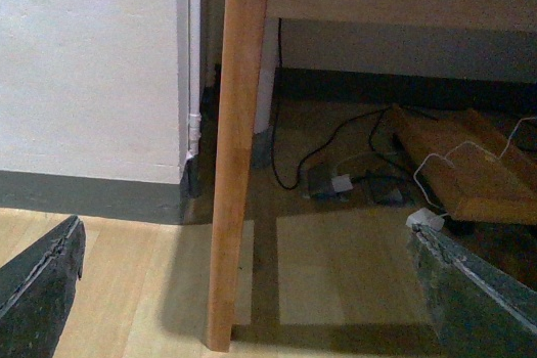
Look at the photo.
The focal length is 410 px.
Is the desk leg positioned less than 80 centimeters from the arm's fingertips?
Yes.

